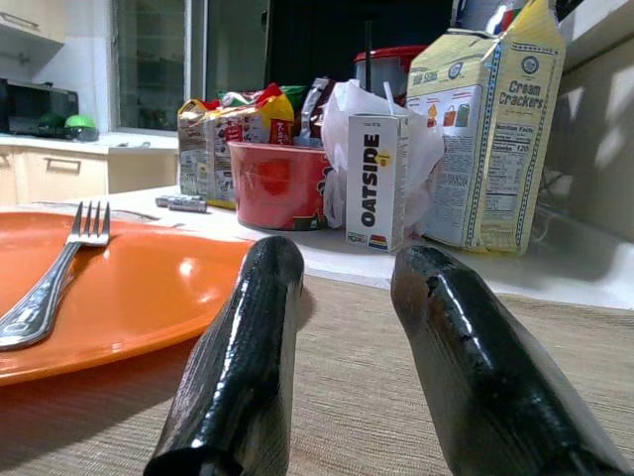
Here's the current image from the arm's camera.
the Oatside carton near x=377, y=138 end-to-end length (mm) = 115
